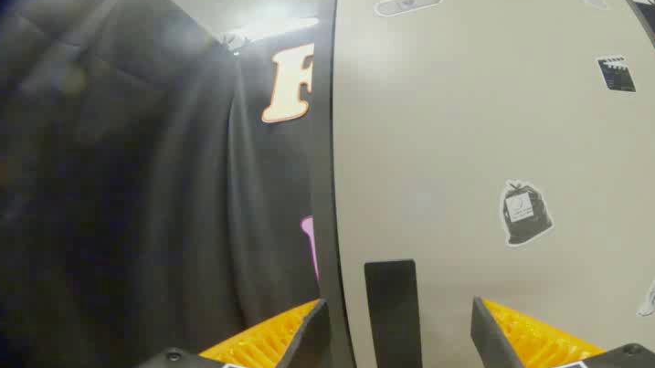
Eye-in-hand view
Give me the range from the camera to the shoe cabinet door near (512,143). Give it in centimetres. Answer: 15.5 centimetres
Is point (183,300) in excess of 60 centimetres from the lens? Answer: yes
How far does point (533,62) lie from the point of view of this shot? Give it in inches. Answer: 6.2 inches
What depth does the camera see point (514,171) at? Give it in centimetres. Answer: 15.2 centimetres
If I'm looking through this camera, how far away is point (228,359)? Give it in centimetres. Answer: 8.3 centimetres
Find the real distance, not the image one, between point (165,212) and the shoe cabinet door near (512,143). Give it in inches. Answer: 33.0 inches
